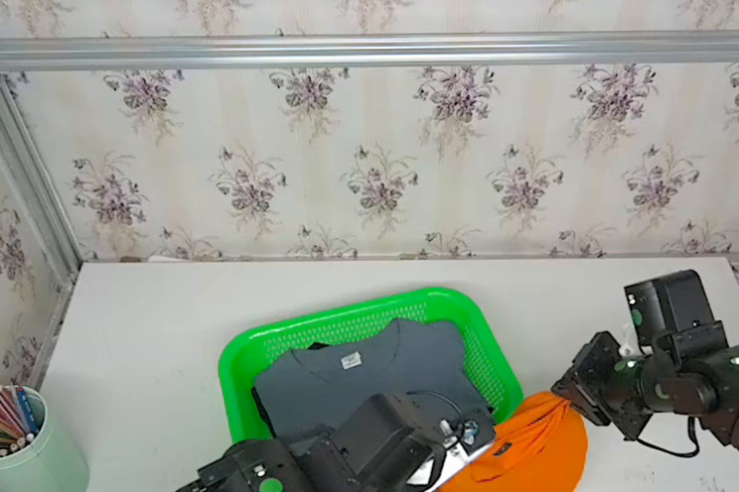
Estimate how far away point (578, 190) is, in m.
1.184
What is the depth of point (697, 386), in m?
0.572
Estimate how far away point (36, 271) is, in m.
1.170
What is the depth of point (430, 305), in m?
1.065
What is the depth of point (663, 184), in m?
1.179
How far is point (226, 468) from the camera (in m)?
0.487
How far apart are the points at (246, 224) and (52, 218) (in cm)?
30.7
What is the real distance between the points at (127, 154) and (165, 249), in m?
0.185
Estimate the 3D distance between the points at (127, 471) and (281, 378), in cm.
23.9
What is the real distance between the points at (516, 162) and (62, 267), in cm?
77.8
